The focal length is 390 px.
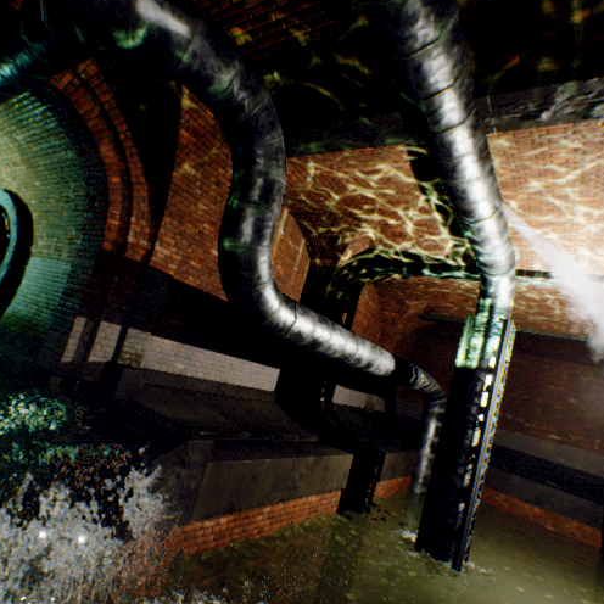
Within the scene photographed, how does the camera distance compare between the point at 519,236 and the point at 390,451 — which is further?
the point at 390,451

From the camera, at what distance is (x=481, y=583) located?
12862mm

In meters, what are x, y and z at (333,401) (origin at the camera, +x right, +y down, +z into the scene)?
(0.93, 3.06, 11.97)

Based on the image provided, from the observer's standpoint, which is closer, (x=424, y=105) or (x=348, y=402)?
(x=424, y=105)

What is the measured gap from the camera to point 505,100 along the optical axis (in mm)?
3793

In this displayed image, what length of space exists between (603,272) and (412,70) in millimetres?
5910

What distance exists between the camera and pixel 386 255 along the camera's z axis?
926 cm

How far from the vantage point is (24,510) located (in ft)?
10.7

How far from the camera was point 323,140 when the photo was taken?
5.13 meters

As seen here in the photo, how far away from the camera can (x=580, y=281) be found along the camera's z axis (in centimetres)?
738

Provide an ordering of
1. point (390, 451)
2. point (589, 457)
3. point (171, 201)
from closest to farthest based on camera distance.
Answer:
point (171, 201), point (390, 451), point (589, 457)

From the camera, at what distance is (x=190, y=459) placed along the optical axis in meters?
4.35

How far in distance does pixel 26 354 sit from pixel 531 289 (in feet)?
36.2

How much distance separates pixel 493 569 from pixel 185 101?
51.7ft

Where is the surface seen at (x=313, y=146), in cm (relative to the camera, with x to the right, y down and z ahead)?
(14, -208, 532)

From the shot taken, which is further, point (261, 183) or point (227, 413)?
point (227, 413)

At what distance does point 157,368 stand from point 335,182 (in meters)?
4.49

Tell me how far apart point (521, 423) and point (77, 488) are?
16442 millimetres

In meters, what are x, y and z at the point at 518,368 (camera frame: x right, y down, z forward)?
(8.69, 2.70, 16.18)

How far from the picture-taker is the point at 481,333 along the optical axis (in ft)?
25.1

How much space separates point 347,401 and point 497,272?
6.98 metres

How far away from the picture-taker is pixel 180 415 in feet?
19.8

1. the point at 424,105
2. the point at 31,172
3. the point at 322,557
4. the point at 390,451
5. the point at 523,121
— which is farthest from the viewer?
the point at 390,451
